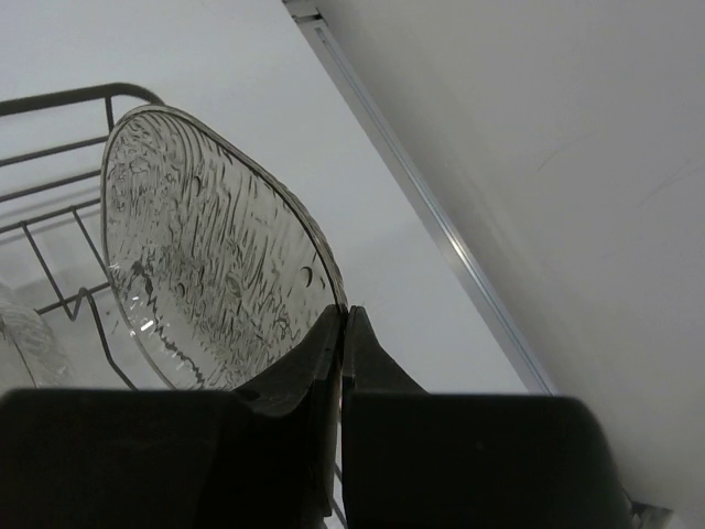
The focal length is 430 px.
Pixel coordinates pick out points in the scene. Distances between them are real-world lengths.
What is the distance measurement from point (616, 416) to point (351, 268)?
0.33 m

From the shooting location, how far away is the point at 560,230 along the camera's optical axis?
0.42 m

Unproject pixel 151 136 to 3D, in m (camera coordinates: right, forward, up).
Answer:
(-0.083, 0.168, 0.049)

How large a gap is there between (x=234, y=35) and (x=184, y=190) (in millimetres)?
331

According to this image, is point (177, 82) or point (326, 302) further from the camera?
point (177, 82)

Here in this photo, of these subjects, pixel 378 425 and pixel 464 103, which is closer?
pixel 378 425

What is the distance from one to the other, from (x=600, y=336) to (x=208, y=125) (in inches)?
16.96

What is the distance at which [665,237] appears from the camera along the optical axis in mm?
354

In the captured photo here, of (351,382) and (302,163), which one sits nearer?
(351,382)

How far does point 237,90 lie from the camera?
41.1 centimetres

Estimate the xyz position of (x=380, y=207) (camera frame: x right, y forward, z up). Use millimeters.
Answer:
(18, 435, 54)

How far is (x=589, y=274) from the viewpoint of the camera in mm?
418

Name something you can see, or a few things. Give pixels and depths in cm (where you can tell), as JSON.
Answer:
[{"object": "clear ribbed plate", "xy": [210, 265]}, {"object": "metal rail", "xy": [441, 220], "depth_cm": 48.3}, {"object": "dark wire rack", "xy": [55, 100]}]

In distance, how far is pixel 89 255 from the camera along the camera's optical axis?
1.014 ft

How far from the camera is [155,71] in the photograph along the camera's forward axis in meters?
0.38

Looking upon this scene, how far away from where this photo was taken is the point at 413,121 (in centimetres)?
50.5

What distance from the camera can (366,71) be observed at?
0.52 meters

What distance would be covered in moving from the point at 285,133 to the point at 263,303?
29.0cm
